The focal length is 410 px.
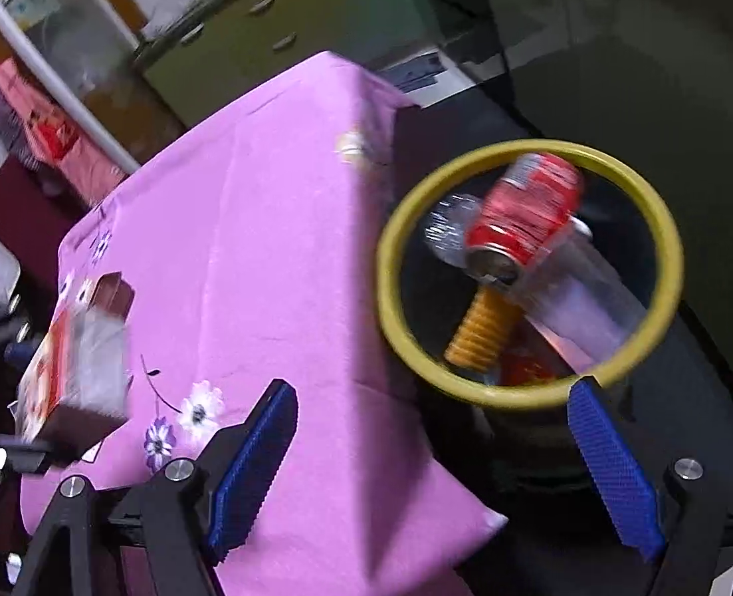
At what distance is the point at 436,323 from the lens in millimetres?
344

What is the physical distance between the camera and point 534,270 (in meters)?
0.264

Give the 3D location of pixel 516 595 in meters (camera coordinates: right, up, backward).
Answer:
(0.280, -0.624, -0.648)

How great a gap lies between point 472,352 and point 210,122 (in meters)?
0.458

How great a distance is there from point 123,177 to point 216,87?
2.230ft

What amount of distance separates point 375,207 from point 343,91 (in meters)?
0.163

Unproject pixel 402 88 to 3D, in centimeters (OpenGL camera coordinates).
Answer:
(14.0, 96.4, -172.0)

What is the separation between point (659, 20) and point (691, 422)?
2.538 ft

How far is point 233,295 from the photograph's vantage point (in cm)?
33.0

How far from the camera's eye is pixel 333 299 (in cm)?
27.7

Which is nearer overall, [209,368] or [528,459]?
[209,368]

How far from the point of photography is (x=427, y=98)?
5.226ft

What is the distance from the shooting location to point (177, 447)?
0.282 m

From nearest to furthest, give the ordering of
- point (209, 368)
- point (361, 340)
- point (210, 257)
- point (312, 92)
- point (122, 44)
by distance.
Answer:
point (361, 340), point (209, 368), point (210, 257), point (312, 92), point (122, 44)

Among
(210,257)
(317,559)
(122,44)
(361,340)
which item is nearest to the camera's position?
(317,559)

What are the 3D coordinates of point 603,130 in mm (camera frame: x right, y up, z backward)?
(487, 354, -705)

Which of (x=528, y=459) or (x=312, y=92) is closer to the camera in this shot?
(x=312, y=92)

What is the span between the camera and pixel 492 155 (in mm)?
339

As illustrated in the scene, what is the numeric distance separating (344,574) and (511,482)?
0.600m

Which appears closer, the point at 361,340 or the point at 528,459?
the point at 361,340

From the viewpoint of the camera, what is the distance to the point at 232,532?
0.070m

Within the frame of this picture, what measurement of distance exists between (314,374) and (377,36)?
1.930m

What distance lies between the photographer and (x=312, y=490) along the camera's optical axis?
0.716 ft
